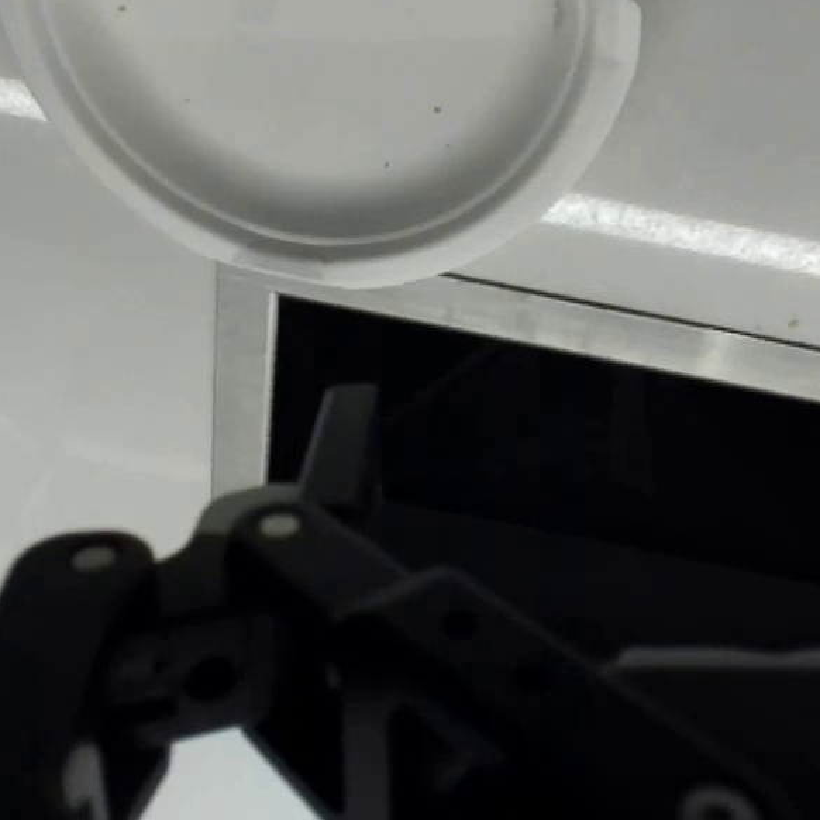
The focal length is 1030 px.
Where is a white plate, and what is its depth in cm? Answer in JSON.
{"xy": [307, 47], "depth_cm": 25.6}
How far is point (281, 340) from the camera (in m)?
0.311
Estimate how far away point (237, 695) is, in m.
0.116
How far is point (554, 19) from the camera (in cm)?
24.2
